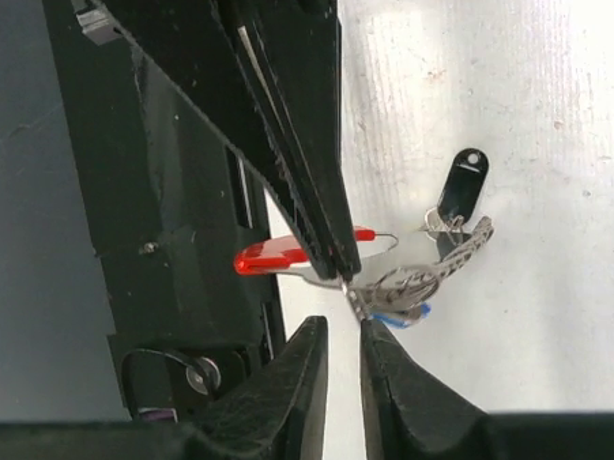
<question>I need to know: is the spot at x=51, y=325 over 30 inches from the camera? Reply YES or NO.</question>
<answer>NO</answer>
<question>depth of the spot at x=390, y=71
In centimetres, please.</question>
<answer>33.5 centimetres</answer>
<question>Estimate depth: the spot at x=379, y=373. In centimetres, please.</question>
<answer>10.0 centimetres</answer>
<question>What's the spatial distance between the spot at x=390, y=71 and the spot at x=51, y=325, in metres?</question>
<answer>0.359 metres</answer>
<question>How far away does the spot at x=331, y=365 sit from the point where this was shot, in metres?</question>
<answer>0.380 metres</answer>
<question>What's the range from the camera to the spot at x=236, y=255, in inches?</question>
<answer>15.6 inches</answer>
